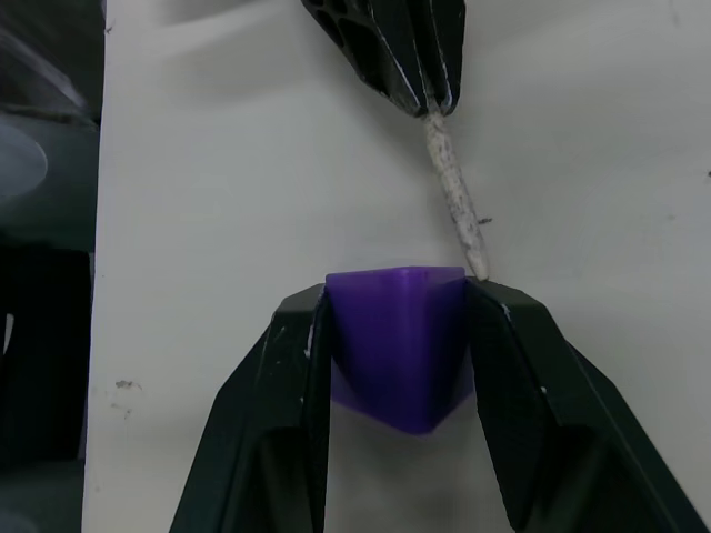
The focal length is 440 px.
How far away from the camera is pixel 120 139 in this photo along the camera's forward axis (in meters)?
0.13

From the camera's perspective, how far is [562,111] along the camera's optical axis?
0.381 feet

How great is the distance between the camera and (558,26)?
124 mm

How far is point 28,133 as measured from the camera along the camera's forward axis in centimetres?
28.0

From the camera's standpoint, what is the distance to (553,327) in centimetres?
7.1

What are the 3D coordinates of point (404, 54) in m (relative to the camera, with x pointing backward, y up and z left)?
(-0.086, 0.041, -0.010)

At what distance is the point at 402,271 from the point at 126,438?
82 millimetres

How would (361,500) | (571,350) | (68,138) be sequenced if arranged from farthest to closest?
(68,138)
(361,500)
(571,350)

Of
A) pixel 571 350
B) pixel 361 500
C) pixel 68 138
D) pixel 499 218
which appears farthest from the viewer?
pixel 68 138

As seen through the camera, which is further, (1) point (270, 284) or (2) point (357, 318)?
(1) point (270, 284)

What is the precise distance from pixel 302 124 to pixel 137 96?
0.06 meters

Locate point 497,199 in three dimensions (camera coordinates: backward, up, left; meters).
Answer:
(-0.110, 0.016, -0.036)

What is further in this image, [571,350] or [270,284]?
[270,284]

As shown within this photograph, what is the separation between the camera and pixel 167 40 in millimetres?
142

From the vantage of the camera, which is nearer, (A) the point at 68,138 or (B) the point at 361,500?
(B) the point at 361,500

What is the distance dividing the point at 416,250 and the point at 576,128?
5.5 cm

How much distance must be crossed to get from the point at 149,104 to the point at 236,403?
111 mm

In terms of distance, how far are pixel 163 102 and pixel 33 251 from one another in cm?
23.4

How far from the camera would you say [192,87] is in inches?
5.33

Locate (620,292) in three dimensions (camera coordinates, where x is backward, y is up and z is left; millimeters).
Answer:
(-102, -7, -62)

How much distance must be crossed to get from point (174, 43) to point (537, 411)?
0.15m

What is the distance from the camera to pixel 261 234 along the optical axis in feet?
0.38

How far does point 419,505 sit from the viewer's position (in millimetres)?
86
